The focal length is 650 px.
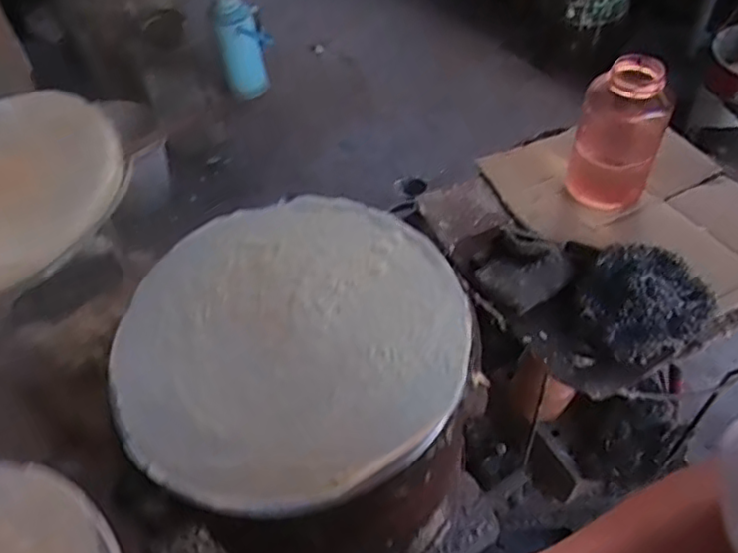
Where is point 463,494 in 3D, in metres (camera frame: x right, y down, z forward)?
(0.153, 0.354, 1.053)

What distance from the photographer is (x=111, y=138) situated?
89.2 cm

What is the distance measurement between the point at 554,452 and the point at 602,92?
0.578m

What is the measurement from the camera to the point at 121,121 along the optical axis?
2.069 meters

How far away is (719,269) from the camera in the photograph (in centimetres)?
85.8

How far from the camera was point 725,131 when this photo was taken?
212.4 centimetres

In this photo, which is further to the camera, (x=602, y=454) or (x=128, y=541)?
(x=602, y=454)

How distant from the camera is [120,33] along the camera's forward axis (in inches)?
80.97

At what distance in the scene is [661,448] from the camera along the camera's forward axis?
1028 mm

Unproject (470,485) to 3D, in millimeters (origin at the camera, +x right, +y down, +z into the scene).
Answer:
(168, 346, 1073)

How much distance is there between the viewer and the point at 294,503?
0.586 meters

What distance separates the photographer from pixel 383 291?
0.713 metres

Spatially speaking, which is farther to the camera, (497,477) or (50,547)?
(497,477)

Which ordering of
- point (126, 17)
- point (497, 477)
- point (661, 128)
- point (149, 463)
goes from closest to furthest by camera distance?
point (149, 463), point (661, 128), point (497, 477), point (126, 17)

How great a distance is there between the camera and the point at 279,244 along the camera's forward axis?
0.769 meters

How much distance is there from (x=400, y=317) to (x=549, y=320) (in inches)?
9.00

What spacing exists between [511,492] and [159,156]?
1611 millimetres

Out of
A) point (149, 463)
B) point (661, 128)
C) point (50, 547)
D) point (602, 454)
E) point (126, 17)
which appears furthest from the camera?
point (126, 17)

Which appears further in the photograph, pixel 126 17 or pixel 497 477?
pixel 126 17

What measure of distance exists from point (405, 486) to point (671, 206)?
576 millimetres

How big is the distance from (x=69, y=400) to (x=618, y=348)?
78.3 cm

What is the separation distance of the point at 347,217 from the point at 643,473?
63.5cm

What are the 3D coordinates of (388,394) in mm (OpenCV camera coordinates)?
(20, 116, 639)
